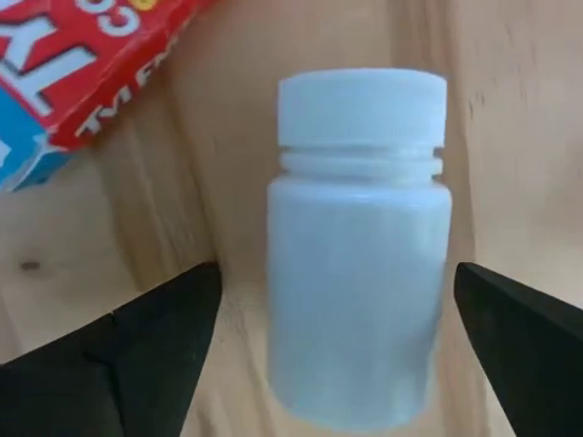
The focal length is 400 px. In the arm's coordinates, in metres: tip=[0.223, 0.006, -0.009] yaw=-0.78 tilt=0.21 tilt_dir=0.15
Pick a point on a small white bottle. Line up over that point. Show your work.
Small white bottle: pixel (357, 243)
Going straight down, the gripper lands at: (348, 286)
Gap right in the picture ≈ -0.004 m
Gap up in the picture ≈ 0.018 m
Picture right, in the arm's axes = (cos(yaw), sin(yaw)) = (cos(-0.78), sin(-0.78)) = (0.711, -0.703)
Picture up, in the arm's axes = (-sin(yaw), cos(yaw)) = (0.703, 0.711)
Move = gap right × picture right + gap up × picture up = -0.004 × (0.711, -0.703) + 0.018 × (0.703, 0.711) = (0.010, 0.016) m
Target = tip + move = (0.223, 0.006) + (0.010, 0.016) = (0.233, 0.022) m
Length of the move = √(0.010² + 0.016²) = 0.019 m
Already lined up (within 0.02 m)? 0.019 < 0.02, so yes
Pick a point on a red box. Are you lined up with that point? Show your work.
Red box: pixel (57, 61)
Going straight down, the gripper lands at: (348, 286)
Gap right in the picture ≈ -0.063 m
Gap up in the picture ≈ 0.055 m
Picture right, in the arm's axes = (cos(yaw), sin(yaw)) = (cos(-0.78), sin(-0.78)) = (0.711, -0.703)
Picture up, in the arm's axes = (-sin(yaw), cos(yaw)) = (0.703, 0.711)
Move = gap right × picture right + gap up × picture up = -0.063 × (0.711, -0.703) + 0.055 × (0.703, 0.711) = (-0.006, 0.083) m
Target = tip + move = (0.223, 0.006) + (-0.006, 0.083) = (0.217, 0.089) m
Length of the move = √((-0.006)² + 0.083²) = 0.083 m
Lined up (within 0.02 m)? 0.083 ≥ 0.02, so no
